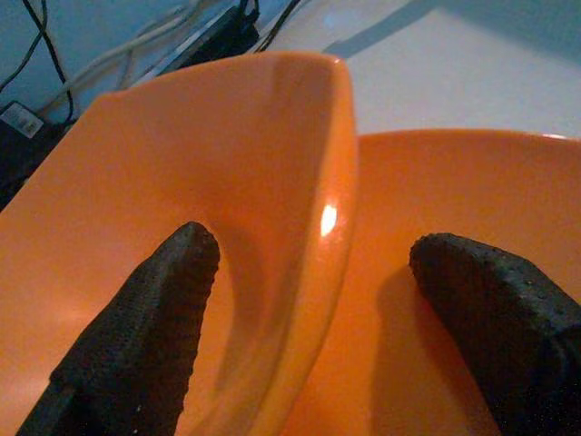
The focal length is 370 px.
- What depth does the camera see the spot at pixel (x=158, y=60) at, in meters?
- Around 0.430 meters.
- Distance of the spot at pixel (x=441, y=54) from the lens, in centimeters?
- The camera is 20.7 centimeters from the spot at pixel (x=441, y=54).
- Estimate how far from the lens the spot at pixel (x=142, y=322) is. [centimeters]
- 6.3 centimeters from the camera.
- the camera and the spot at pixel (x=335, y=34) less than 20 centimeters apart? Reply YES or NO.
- NO
